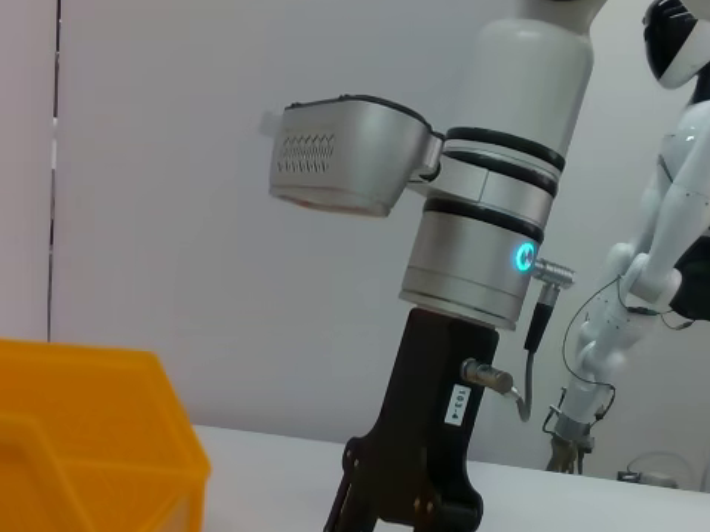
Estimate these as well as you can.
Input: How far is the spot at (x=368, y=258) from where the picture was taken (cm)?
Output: approx. 77.1 centimeters
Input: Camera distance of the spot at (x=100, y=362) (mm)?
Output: approx. 474 millimeters
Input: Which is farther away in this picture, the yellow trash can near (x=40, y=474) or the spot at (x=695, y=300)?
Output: the spot at (x=695, y=300)
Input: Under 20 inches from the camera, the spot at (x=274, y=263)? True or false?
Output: false
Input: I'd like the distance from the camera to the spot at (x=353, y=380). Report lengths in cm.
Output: approx. 78.0 centimeters
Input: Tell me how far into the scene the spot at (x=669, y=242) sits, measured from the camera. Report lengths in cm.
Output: approx. 174.1 centimeters
